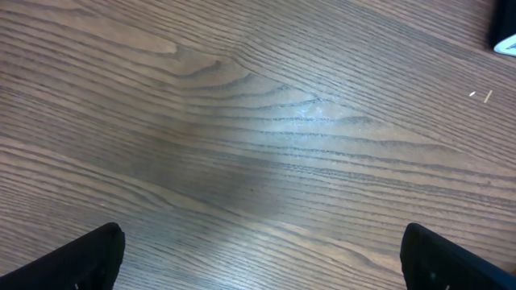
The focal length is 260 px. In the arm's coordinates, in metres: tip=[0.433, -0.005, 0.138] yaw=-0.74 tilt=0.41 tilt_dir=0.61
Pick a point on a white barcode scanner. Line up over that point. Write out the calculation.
White barcode scanner: pixel (502, 35)
Spot straight below the gripper: (243, 173)
Gap right in the picture ≈ 0.231 m
Gap up in the picture ≈ 0.128 m
Picture right, in the arm's axes = (cos(yaw), sin(yaw)) = (cos(-0.74), sin(-0.74)) = (0.738, -0.674)
Picture up, in the arm's axes = (-sin(yaw), cos(yaw)) = (0.674, 0.738)
Move = gap right × picture right + gap up × picture up = 0.231 × (0.738, -0.674) + 0.128 × (0.674, 0.738) = (0.257, -0.061) m
Goal = tip + move = (0.433, -0.005) + (0.257, -0.061) = (0.690, -0.066) m
Length of the move = √(0.257² + (-0.061)²) = 0.264 m
Lined up before the move (within 0.02 m)? 0.264 ≥ 0.02, so no
